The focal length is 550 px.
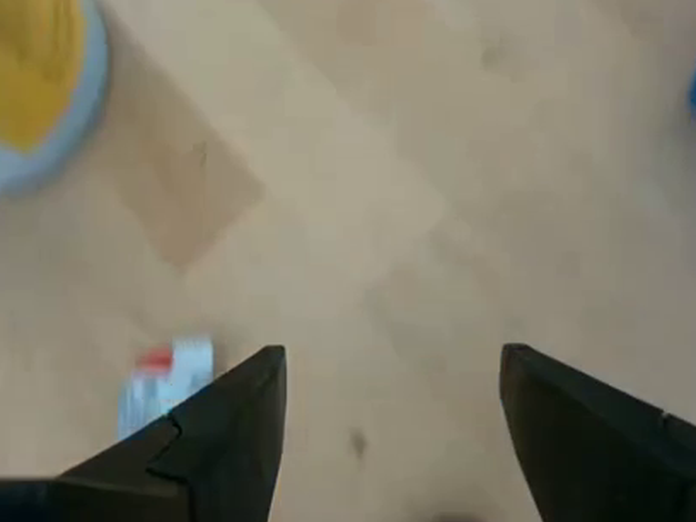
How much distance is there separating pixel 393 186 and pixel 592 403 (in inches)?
5.29

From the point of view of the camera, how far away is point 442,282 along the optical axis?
7.62 inches

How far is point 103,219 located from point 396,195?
11.5 cm

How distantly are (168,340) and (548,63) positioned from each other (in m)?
0.172

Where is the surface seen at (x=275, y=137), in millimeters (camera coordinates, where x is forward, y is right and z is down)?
(210, -28, -47)

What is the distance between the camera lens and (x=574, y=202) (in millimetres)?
192

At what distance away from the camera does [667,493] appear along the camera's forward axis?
60 millimetres

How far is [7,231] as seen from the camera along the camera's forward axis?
22.0 centimetres

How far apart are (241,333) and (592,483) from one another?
5.72 inches

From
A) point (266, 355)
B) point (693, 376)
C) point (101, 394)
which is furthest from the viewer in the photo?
point (101, 394)

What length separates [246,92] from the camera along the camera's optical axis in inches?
8.47

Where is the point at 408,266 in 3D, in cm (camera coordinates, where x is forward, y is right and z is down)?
(19.6, 2.1, 0.2)

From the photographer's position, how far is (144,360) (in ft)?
0.663

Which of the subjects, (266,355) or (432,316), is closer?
(266,355)

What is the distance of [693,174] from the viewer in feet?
0.618

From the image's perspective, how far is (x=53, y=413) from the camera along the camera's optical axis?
0.669ft

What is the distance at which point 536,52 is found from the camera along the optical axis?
7.98 inches

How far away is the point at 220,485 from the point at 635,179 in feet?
0.586

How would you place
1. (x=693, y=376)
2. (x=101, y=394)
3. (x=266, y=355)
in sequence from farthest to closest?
(x=101, y=394)
(x=693, y=376)
(x=266, y=355)

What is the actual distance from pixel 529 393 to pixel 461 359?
0.098 meters

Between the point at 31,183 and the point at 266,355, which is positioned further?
the point at 31,183

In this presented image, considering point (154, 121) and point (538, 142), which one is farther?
point (154, 121)

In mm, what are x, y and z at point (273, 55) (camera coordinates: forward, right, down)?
(216, -29, -80)
